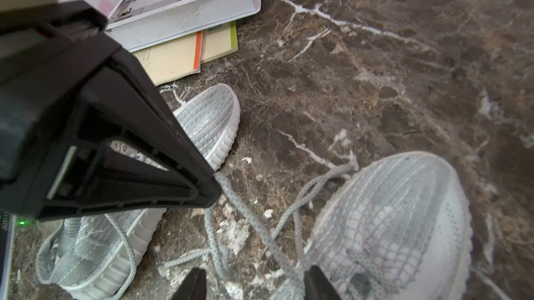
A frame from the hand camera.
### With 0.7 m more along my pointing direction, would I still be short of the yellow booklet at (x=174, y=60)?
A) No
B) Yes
A) No

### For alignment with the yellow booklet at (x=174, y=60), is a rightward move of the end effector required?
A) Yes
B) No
B) No

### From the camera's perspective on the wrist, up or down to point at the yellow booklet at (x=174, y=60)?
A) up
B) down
A) up

